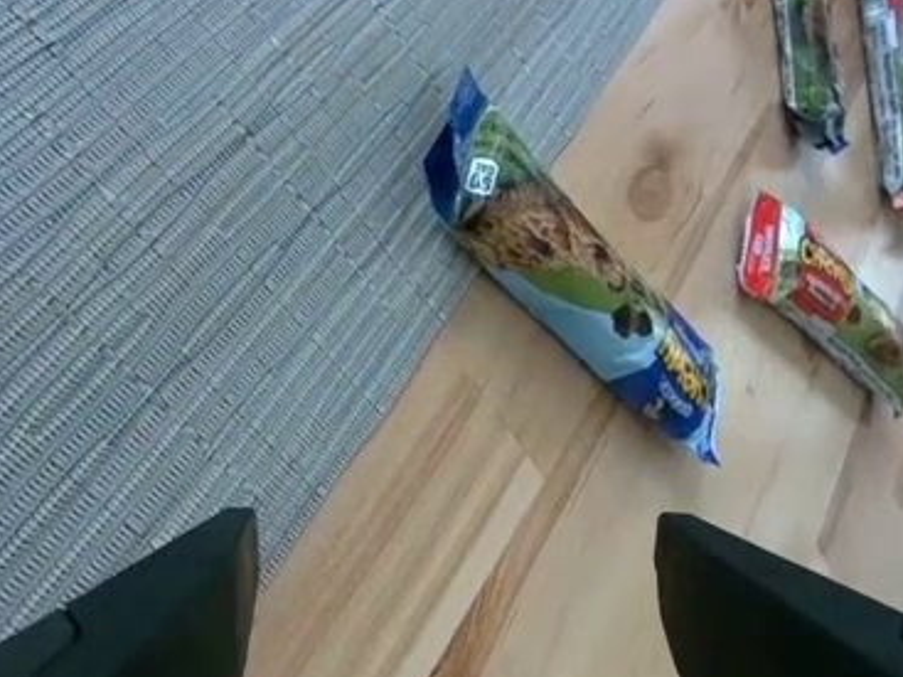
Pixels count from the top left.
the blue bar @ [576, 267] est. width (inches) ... 1.1
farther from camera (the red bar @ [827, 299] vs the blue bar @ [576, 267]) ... red bar
